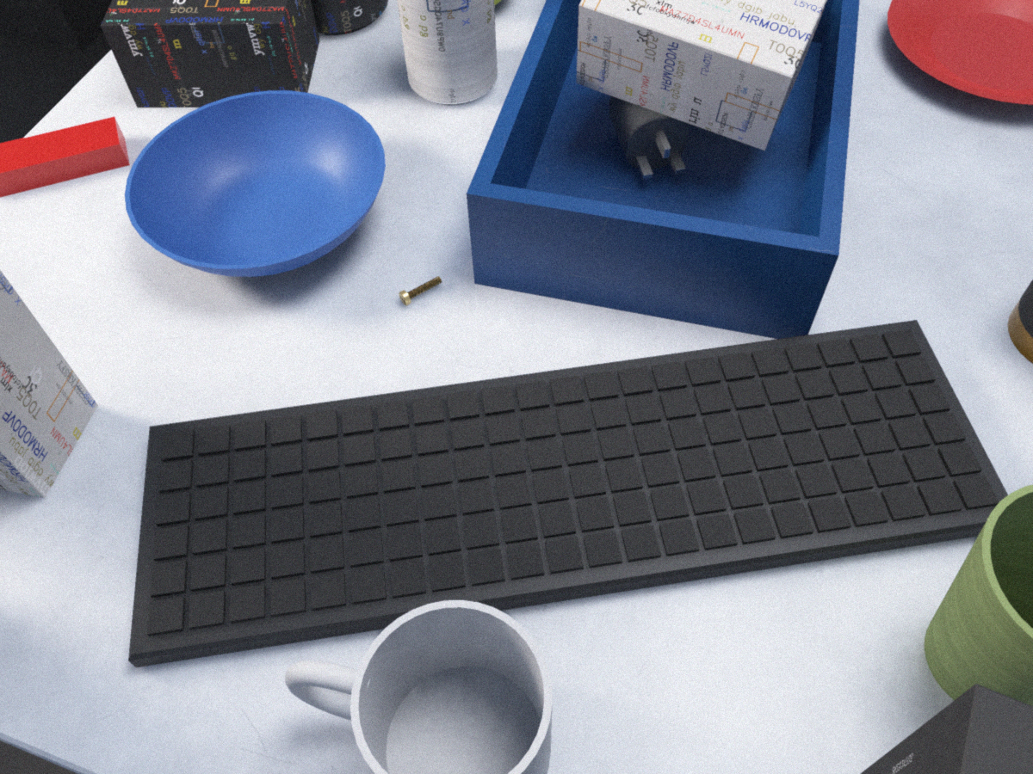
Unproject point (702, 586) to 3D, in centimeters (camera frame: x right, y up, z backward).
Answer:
(9.1, -9.8, -44.8)

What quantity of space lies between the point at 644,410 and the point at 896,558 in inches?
5.70

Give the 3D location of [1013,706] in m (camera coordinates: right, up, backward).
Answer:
(0.141, -0.091, -0.258)

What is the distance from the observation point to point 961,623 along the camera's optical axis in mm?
375

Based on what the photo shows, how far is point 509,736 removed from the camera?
15.98 inches

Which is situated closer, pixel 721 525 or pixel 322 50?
pixel 721 525

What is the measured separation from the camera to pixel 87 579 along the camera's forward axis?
0.46 m

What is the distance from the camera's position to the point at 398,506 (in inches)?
18.02

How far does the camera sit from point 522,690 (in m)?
0.42

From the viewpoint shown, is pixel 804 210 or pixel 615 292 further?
pixel 804 210

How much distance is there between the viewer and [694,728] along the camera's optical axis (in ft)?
1.34

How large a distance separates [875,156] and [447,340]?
324 mm

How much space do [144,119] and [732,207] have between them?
0.42 meters

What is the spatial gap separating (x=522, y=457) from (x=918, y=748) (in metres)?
0.23

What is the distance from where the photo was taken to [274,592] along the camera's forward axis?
0.43 metres

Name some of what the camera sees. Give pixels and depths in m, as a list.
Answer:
- bolt (418, 291): 0.553 m
- box (211, 48): 0.625 m

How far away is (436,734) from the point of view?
0.41 m

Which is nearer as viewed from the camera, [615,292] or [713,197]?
[615,292]
